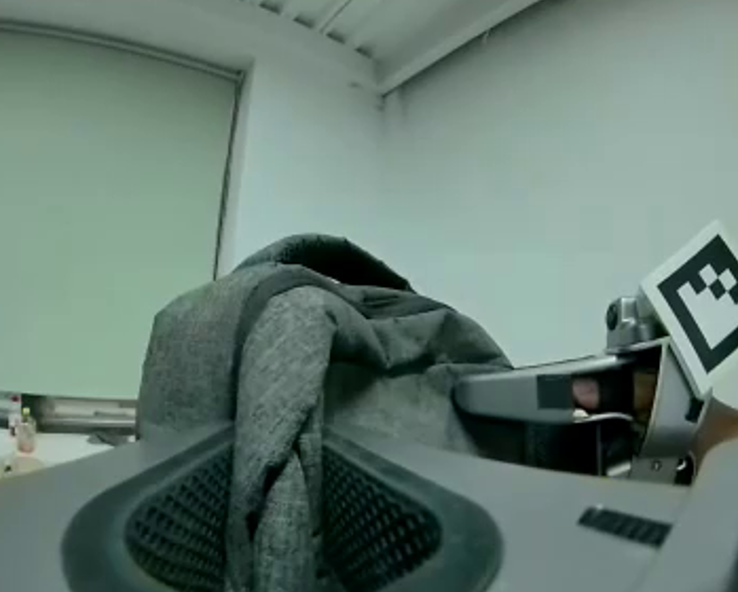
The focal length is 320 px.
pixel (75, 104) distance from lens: 51.7 inches
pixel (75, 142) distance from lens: 53.5 inches
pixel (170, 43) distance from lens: 64.8 inches
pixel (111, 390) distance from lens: 64.5 inches
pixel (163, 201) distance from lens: 71.4 inches
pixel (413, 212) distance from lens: 103.1 inches
